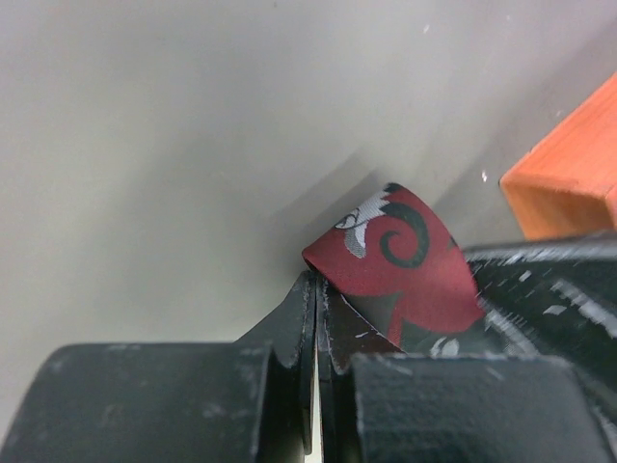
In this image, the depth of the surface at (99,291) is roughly 128 mm.
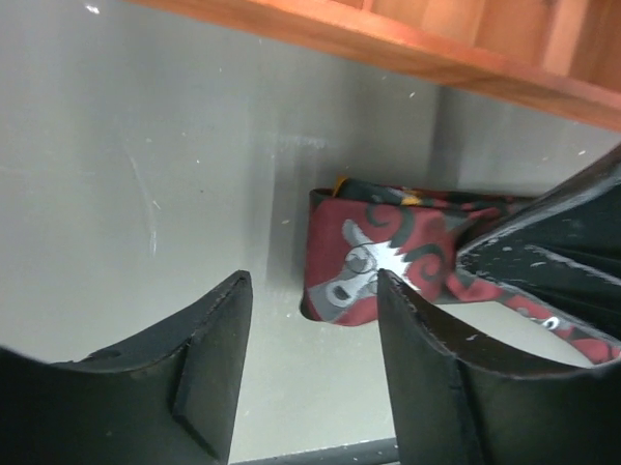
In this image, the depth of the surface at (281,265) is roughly 208 mm.
